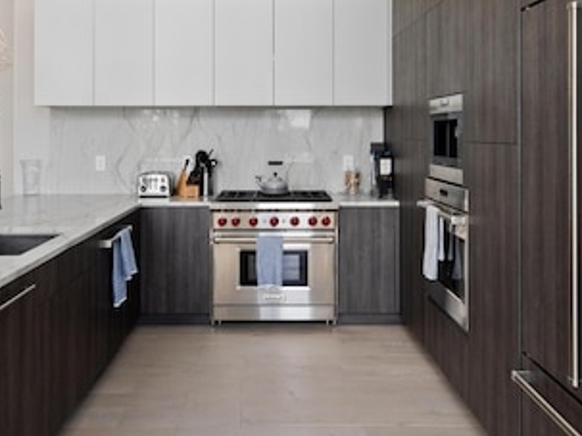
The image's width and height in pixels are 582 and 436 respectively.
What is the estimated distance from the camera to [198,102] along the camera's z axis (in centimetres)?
528

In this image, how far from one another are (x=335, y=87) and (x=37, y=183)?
7.53 feet

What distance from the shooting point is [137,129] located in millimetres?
5634

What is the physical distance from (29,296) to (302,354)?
223 centimetres

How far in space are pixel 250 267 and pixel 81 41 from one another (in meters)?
1.93

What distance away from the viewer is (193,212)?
16.8ft

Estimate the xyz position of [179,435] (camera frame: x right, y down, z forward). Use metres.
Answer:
(-0.48, 0.92, 3.31)

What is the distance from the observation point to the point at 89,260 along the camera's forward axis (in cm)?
357

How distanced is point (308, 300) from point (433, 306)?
121cm

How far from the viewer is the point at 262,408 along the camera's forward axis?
365 centimetres

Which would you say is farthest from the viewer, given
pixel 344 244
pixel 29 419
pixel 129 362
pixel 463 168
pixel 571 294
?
pixel 344 244

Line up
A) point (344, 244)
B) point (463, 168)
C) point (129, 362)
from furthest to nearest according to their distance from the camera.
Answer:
point (344, 244) > point (129, 362) > point (463, 168)

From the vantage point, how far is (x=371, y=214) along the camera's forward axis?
514 centimetres

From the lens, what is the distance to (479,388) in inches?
126

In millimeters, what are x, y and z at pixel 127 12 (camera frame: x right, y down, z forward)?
(-1116, -1406, 5191)

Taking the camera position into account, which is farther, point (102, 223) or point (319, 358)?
point (319, 358)

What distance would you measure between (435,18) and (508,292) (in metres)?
1.74

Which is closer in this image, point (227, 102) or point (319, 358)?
point (319, 358)

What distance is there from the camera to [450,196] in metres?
3.62

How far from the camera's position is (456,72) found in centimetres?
350

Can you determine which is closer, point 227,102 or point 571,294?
point 571,294

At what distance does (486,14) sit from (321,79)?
2.39 meters

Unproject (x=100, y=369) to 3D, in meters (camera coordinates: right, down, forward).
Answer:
(-0.97, 0.77, 3.92)
